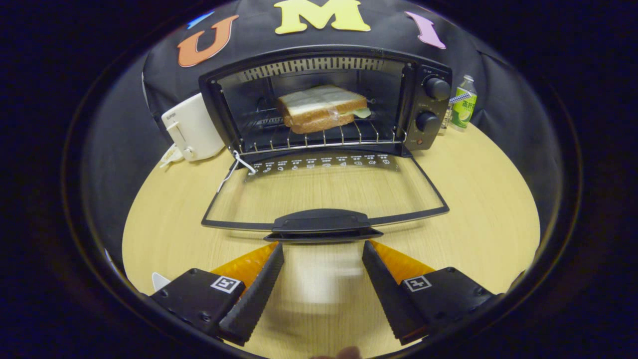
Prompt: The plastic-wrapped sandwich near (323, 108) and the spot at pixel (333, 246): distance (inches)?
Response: ~7.3 in

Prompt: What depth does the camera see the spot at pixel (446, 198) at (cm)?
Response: Estimated at 17.2 cm.

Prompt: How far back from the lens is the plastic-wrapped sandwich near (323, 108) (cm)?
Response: The depth is 18.0 cm.

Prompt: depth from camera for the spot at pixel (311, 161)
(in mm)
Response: That's 241 mm.

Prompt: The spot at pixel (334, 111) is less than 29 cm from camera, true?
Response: Yes

